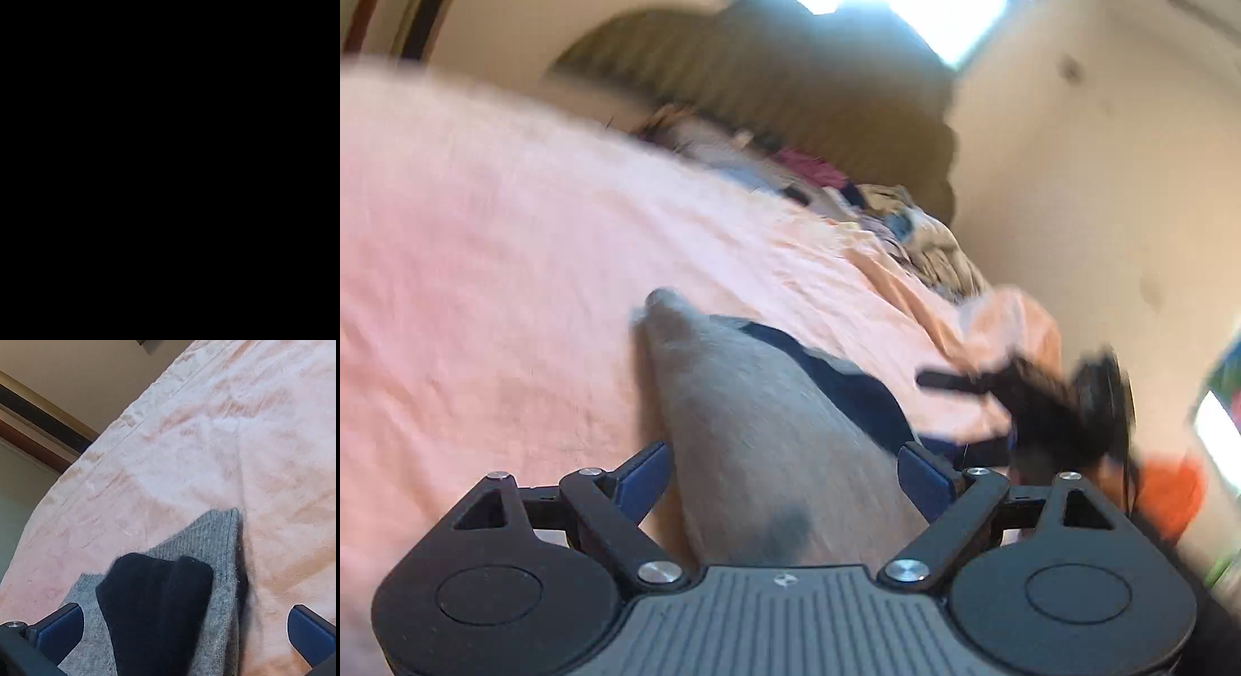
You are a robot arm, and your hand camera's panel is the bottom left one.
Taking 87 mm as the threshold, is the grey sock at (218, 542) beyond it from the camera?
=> Yes
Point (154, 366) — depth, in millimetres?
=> Maybe 1314 mm.
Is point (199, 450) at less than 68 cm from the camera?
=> Yes
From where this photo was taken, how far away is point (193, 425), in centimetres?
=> It's 36.5 cm away.
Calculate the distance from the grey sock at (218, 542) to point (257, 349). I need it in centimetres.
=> Around 24.4 cm.
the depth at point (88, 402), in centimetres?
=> It's roughly 142.6 cm from the lens.
